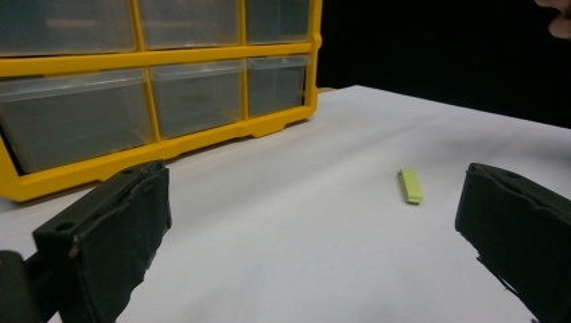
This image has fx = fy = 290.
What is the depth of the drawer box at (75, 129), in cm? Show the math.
Actual span ≈ 7.8 cm
Opposite edges: (69, 77), (80, 160)
Apparent span = √((80 − 69)² + (160 − 77)²) = 84 px
Depth = focal length × actual span ÷ apparent span = 290 × 7.8 ÷ 84 = 26.9 cm
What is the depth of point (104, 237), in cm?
6.1
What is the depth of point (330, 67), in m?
0.895
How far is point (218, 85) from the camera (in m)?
0.354
